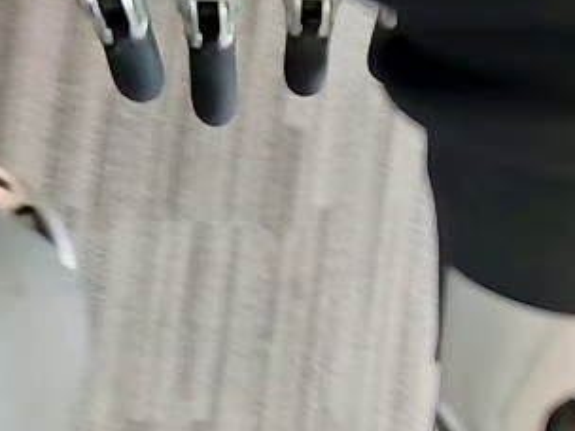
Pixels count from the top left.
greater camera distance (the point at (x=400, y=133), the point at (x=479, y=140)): point at (x=400, y=133)
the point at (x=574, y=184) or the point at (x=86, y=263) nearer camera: point at (x=574, y=184)
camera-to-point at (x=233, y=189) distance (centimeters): 62
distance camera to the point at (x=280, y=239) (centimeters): 65
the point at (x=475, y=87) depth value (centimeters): 6
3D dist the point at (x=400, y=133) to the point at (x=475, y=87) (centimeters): 66
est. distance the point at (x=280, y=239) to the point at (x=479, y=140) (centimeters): 58
